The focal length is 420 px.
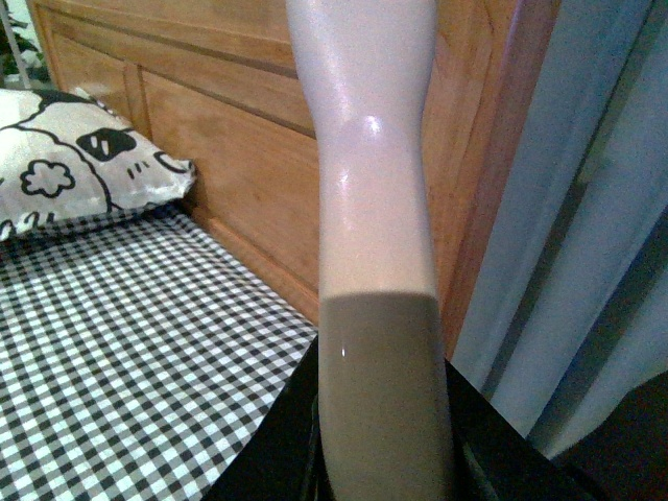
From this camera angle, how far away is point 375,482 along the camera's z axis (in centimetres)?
6.6

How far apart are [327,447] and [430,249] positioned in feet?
0.138

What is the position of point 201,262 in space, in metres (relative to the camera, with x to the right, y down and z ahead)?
(-0.223, 0.012, 0.698)

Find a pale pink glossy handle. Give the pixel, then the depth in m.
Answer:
(364, 188), 0.086 m

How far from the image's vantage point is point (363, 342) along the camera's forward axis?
2.87 inches

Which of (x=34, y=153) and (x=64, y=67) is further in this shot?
(x=64, y=67)

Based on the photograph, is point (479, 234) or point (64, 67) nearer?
point (479, 234)

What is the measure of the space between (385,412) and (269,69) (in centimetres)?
47.8

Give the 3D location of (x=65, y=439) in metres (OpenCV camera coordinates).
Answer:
(-0.268, 0.184, 0.410)

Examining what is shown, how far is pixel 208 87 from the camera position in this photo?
59.0 cm

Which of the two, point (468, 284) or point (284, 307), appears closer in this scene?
point (468, 284)

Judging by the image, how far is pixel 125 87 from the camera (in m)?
0.791

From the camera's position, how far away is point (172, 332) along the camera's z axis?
54.5cm

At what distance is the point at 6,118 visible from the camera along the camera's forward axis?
642 mm

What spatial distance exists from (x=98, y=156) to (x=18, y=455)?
44.5 centimetres

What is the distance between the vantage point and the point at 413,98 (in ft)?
0.315

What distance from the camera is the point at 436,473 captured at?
0.220ft

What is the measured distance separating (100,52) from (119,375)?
68.1 centimetres
